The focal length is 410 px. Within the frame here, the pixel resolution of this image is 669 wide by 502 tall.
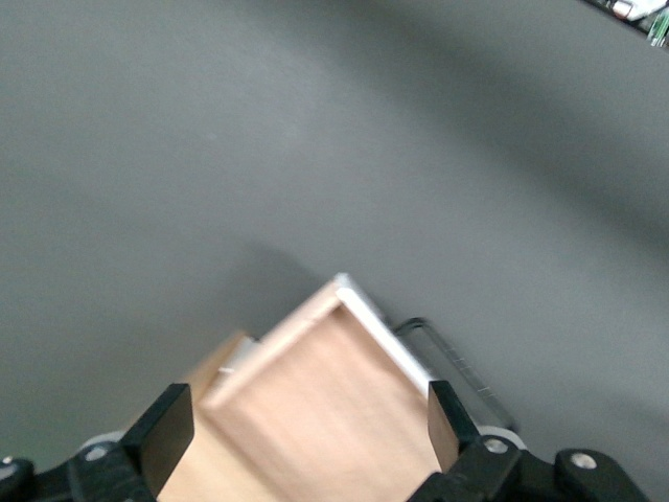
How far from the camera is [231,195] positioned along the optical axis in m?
0.524

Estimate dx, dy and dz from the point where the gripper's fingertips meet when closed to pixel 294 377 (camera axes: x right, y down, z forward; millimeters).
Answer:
(-37, 69, 274)

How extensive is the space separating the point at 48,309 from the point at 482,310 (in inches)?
23.38

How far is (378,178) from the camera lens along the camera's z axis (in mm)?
516

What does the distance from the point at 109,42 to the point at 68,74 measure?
0.220 ft

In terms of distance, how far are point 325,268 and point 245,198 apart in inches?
5.45

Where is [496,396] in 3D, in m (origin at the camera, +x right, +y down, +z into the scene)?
(0.219, 0.195, 0.557)

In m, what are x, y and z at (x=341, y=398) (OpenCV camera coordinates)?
(0.004, 0.156, 0.441)

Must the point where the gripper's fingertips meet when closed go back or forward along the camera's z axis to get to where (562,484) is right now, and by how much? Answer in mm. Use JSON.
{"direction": "back", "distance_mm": 69}

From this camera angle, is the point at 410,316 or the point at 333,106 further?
the point at 410,316

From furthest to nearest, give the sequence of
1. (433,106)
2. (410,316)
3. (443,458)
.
(410,316) → (433,106) → (443,458)

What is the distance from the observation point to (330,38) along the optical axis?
0.491 metres

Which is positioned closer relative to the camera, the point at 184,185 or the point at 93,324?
the point at 184,185

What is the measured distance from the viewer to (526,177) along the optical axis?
0.510 metres

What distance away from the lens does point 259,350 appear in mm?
392

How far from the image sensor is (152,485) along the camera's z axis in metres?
0.122

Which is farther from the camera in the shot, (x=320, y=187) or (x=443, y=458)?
(x=320, y=187)

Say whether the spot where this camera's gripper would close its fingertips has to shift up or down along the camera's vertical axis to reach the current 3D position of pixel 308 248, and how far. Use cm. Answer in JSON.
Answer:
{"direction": "up", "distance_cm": 7.2}

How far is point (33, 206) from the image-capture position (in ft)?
1.750

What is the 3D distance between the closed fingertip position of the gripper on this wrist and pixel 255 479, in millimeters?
243

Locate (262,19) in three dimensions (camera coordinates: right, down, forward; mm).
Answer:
(-91, -287, 489)

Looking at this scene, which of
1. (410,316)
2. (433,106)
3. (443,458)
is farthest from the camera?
(410,316)

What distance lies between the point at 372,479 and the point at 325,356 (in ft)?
0.514

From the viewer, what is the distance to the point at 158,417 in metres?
0.124

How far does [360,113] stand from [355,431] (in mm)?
376

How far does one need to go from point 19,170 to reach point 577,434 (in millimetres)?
836

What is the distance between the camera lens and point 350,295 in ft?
1.183
